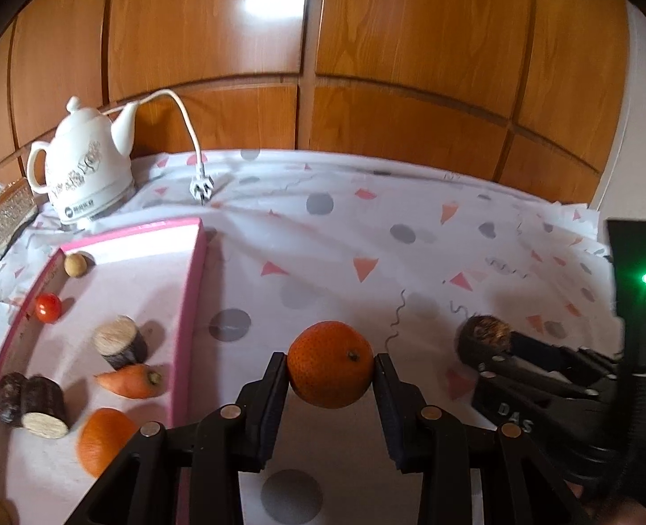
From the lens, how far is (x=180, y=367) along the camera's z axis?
12.4cm

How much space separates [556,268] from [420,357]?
30.3 cm

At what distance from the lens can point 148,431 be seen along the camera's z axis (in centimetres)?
5.8

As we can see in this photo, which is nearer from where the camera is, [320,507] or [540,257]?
[320,507]

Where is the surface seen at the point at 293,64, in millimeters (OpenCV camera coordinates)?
(-47, -306, 337)

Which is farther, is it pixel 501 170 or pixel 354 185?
pixel 501 170

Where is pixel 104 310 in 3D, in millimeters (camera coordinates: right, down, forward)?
(-181, 34, 171)

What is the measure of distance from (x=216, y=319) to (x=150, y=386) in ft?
0.229

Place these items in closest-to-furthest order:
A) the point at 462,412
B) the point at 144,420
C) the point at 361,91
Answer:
the point at 144,420, the point at 462,412, the point at 361,91

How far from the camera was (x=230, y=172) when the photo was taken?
402 millimetres

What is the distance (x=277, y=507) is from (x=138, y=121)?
1.819ft

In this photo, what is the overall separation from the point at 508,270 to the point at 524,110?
0.353m

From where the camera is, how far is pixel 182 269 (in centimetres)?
21.4

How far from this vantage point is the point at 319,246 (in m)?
0.263

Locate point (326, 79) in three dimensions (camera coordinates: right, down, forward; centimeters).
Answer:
(0.3, -29.0, 36.3)

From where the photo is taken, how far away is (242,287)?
20.5 centimetres

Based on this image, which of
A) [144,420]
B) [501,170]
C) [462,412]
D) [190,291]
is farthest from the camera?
[501,170]

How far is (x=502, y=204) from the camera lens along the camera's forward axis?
1.353ft

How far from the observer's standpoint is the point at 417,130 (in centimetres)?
40.6

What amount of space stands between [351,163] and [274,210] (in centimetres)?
18.7

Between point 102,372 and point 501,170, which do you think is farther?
point 501,170

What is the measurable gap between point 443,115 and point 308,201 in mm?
299

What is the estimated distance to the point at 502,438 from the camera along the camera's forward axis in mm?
53
